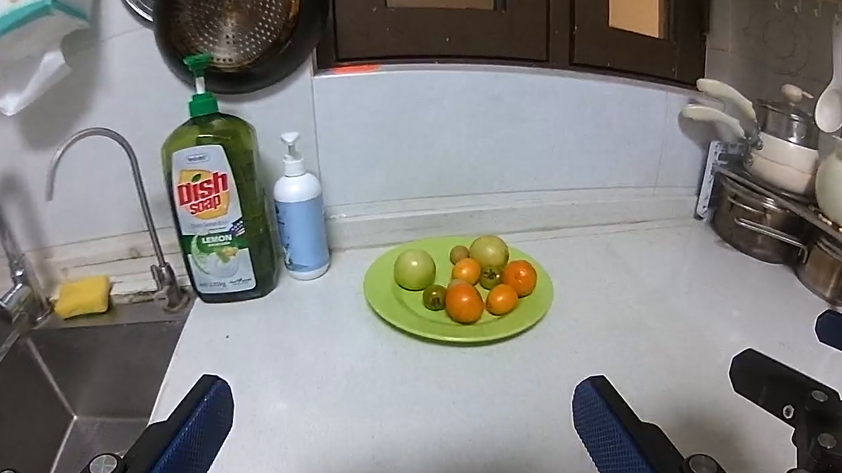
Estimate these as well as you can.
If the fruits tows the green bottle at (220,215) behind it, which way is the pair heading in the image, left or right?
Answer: Right.
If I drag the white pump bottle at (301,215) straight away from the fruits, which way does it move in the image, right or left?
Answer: Left.
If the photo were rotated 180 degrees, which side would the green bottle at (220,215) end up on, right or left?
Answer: Right.
